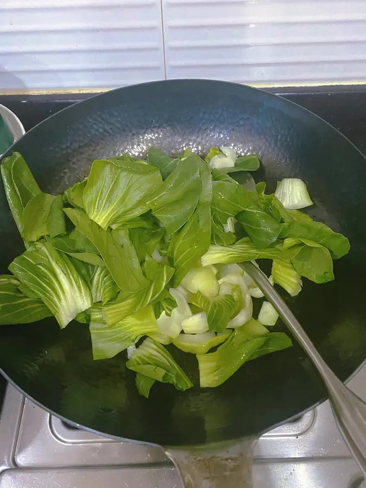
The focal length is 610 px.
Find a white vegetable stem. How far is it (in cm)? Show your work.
Pixel: (293, 193)
Endpoints: (278, 184), (309, 205)
Span in pixels = sqrt((309 - 278)**2 + (205 - 184)**2) = 37 px
Actual span ~ 3.4 cm
Distance from the camera = focal length * actual span / span in pixels = 610 * 3.4 / 37 = 56.1 cm
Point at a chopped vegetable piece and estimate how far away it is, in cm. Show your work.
Pixel: (53, 282)
Endpoints: (24, 252), (82, 311)
Span in pixels = sqrt((82 - 24)**2 + (311 - 252)**2) = 83 px
Actual span ~ 6.6 cm
Distance from the camera = focal length * actual span / span in pixels = 610 * 6.6 / 83 = 48.5 cm
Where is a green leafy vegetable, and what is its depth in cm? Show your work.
Pixel: (246, 252)
Endpoints: (201, 257), (299, 249)
Span in pixels = sqrt((299 - 201)**2 + (257 - 249)**2) = 98 px
Actual span ~ 8.1 cm
Distance from the camera = focal length * actual span / span in pixels = 610 * 8.1 / 98 = 50.4 cm
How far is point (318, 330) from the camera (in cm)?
49.2
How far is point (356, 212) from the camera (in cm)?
52.2
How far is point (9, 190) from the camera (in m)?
0.503
